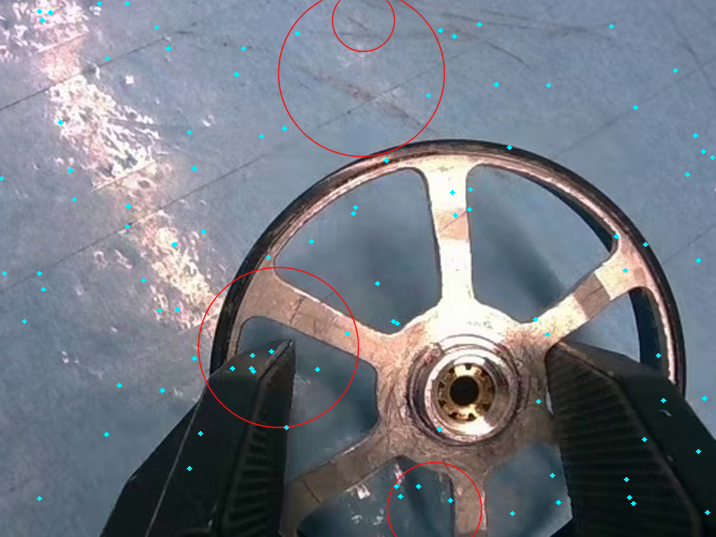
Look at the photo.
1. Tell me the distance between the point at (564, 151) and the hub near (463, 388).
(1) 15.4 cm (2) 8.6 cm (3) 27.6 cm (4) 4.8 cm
(2) 8.6 cm
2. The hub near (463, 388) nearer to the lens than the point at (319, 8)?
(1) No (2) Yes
(2) Yes
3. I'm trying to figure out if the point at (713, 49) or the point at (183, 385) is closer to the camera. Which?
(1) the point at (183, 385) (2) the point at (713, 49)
(1) the point at (183, 385)
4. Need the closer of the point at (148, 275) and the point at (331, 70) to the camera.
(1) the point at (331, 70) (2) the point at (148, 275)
(2) the point at (148, 275)
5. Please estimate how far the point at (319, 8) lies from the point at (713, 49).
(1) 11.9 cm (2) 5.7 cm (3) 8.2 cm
(1) 11.9 cm
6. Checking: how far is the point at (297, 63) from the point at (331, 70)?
0.9 cm.
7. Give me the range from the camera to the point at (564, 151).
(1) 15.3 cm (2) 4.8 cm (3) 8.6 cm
(1) 15.3 cm
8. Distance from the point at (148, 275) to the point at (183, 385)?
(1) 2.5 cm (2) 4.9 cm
(1) 2.5 cm
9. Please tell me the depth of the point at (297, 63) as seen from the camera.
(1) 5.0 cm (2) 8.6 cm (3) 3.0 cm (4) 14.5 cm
(4) 14.5 cm
